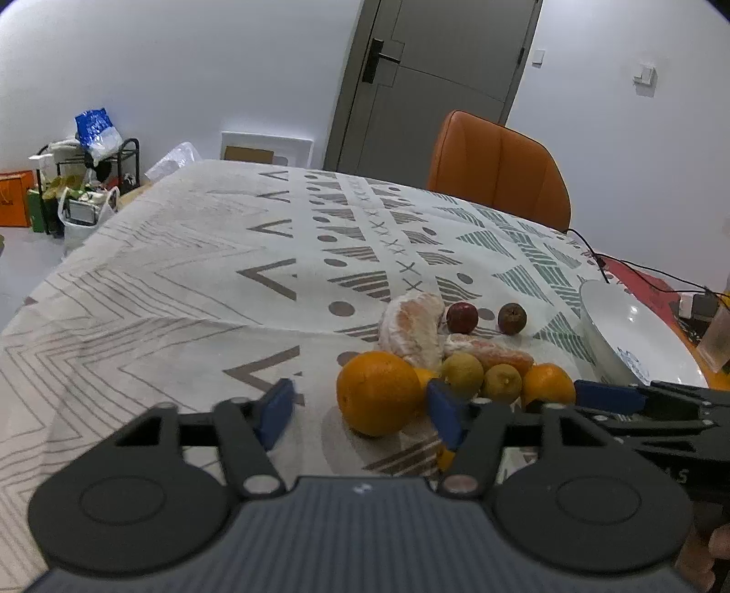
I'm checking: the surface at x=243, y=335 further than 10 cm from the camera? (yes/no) yes
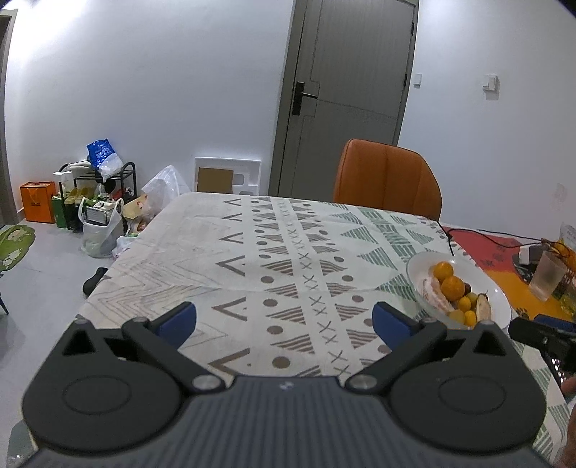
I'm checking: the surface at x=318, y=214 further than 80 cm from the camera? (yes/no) no
